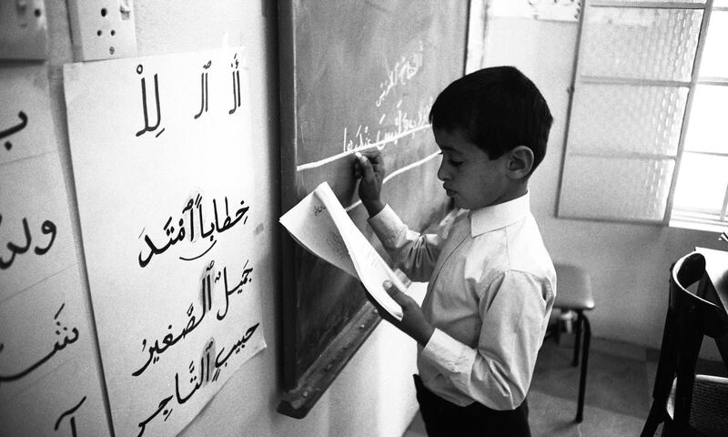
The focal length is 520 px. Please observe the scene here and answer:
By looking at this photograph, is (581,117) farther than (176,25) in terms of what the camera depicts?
Yes

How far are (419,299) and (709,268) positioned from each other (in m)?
0.94

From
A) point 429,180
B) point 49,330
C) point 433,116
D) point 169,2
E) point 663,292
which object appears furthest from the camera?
point 663,292

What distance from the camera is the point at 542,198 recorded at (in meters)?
2.47

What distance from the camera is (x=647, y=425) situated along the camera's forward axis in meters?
1.45

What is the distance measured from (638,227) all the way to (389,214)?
175cm

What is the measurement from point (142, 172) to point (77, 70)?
12 centimetres

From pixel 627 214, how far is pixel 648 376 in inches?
29.1

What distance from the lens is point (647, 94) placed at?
2.18m

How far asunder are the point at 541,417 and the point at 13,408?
6.68 ft

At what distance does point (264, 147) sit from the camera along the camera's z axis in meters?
0.76

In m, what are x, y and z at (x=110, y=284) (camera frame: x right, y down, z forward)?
(-0.25, 0.07, 0.52)

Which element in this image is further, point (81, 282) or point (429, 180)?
point (429, 180)

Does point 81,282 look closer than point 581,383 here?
Yes

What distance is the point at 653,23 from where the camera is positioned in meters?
2.10

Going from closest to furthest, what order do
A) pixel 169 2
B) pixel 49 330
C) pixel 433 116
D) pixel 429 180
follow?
pixel 49 330, pixel 169 2, pixel 433 116, pixel 429 180

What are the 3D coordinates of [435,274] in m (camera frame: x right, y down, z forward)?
(0.14, 0.11, 1.03)

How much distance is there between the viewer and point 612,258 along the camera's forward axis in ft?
8.06

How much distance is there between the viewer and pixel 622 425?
2039 millimetres

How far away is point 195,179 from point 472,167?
1.58 feet

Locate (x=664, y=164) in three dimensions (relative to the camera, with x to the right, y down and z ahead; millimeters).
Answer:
(1302, -234, 2246)

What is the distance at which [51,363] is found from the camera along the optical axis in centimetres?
47

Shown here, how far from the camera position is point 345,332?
3.72 ft
